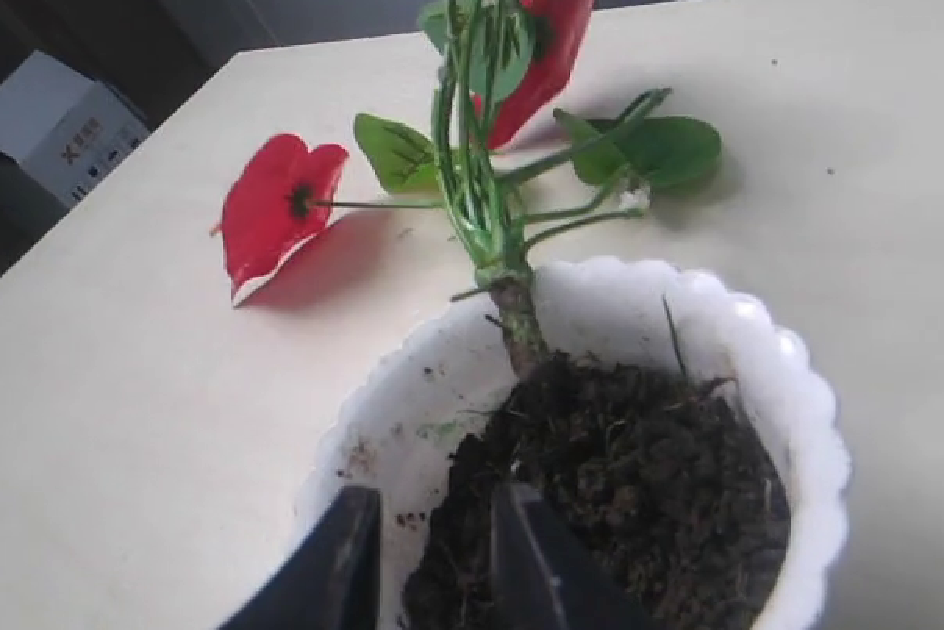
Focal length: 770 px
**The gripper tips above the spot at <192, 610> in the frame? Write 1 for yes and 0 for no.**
1.

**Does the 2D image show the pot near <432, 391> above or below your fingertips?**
Above.

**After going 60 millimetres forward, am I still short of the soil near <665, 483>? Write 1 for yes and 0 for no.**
0

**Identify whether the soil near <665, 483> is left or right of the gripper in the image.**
Right.

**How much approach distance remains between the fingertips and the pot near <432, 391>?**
9.7 centimetres.

